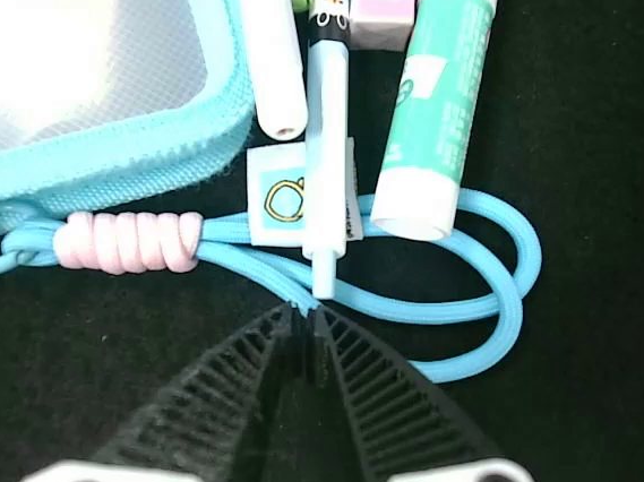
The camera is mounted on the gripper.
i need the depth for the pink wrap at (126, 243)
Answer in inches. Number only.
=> 5
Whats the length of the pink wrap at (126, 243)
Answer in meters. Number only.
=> 0.03
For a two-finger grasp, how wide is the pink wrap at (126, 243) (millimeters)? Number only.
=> 15
